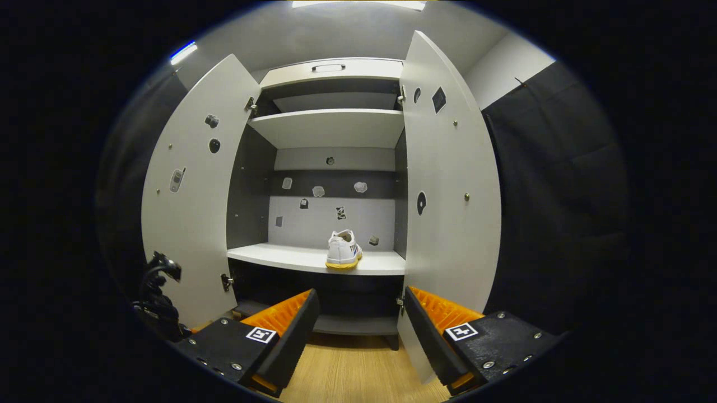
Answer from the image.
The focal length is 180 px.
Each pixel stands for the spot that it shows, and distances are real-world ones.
What is the direct line distance between the point at [369, 162] and the point at [253, 193]?
about 46.3 centimetres
the depth at the point at [422, 171]?
about 29.7 centimetres
Now find how far the point at [274, 243] is from the point at [335, 202].
about 31.8 centimetres
Estimate the true distance between the point at [422, 171] and the point at [430, 269].
about 18.6 centimetres
In this picture, how far from the camera is the point at [335, 202]?
about 68.3 centimetres
